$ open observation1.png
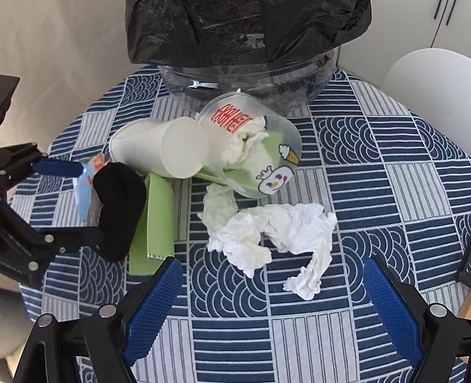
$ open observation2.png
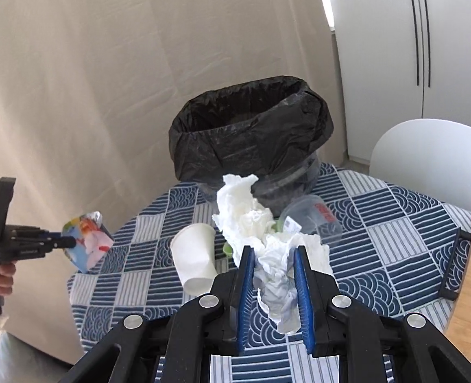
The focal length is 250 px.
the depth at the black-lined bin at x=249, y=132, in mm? 300mm
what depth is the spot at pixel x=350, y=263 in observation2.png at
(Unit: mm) 306mm
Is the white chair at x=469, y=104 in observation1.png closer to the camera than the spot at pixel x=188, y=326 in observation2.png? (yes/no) no
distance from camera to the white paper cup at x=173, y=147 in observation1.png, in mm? 201mm
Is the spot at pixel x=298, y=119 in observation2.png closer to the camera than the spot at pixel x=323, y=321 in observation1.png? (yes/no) no
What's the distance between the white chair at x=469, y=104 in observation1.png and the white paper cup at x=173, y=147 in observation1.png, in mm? 472mm
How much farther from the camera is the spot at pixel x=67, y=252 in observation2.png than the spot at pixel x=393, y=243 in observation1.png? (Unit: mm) 122mm
